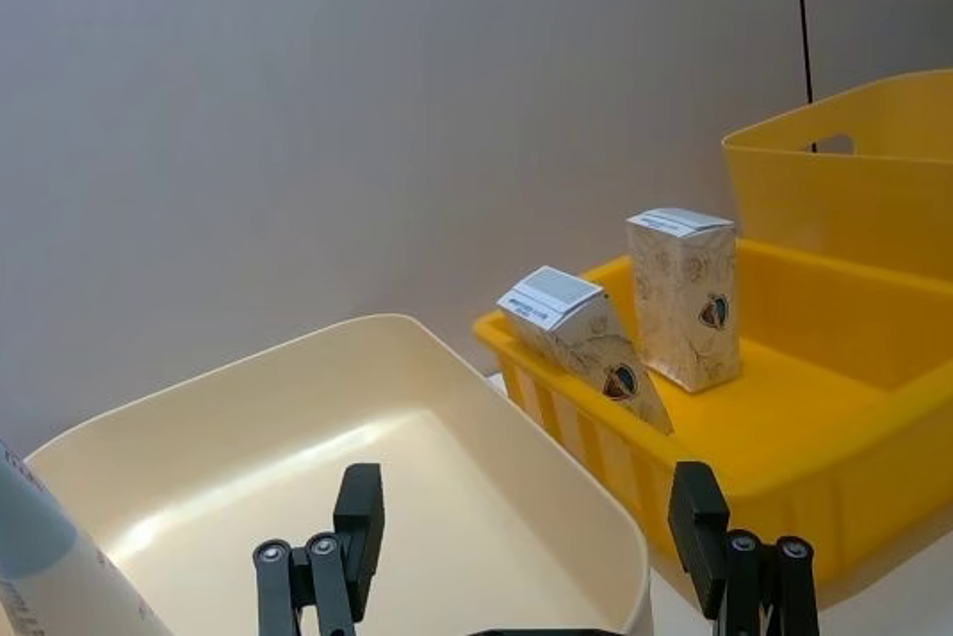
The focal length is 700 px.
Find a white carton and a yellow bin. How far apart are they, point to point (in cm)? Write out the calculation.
White carton: at (681, 248), depth: about 38.5 cm
Yellow bin: at (936, 198), depth: about 35.4 cm
Gap across the image: about 12.5 cm
Depth gap = 38.5 - 35.4 = 3.1 cm
Straight-line distance = sqrt(gap across the image^2 + depth gap^2) = sqrt(12.5^2 + 3.1^2) = 12.9 cm
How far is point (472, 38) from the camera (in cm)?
45.5
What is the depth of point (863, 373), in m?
0.387
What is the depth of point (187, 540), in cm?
42.6
